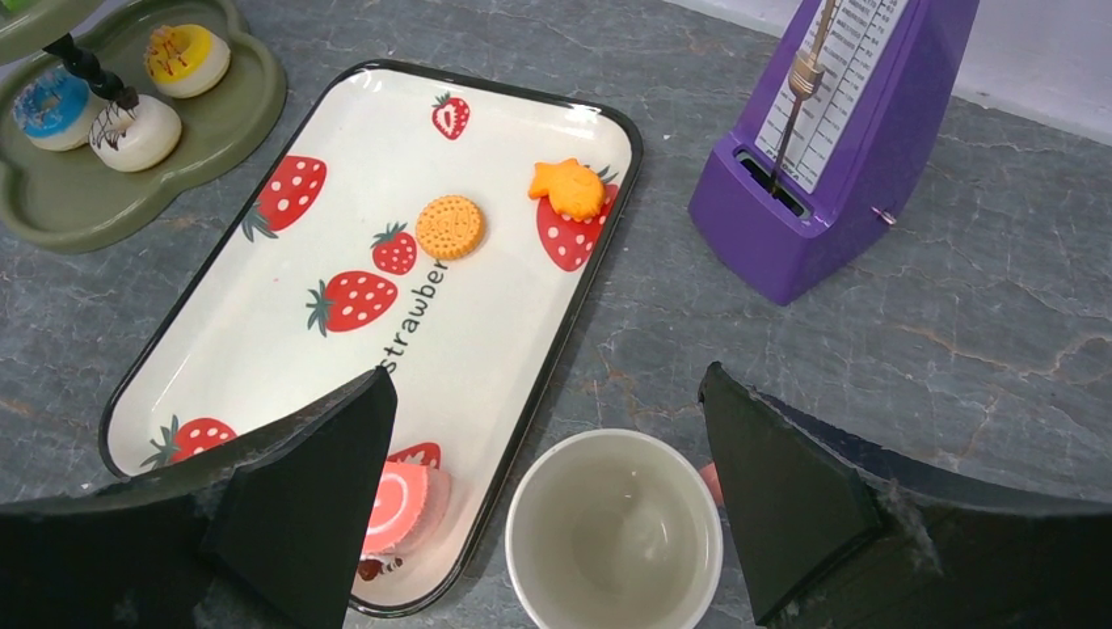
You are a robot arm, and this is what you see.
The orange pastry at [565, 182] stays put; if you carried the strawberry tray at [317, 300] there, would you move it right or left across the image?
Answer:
right
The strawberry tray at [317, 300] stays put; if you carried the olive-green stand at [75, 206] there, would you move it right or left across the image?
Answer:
right
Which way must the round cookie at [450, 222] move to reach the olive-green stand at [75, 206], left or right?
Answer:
left
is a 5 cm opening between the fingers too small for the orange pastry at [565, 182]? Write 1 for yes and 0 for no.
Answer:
0
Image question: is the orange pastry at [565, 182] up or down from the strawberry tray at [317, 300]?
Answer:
up
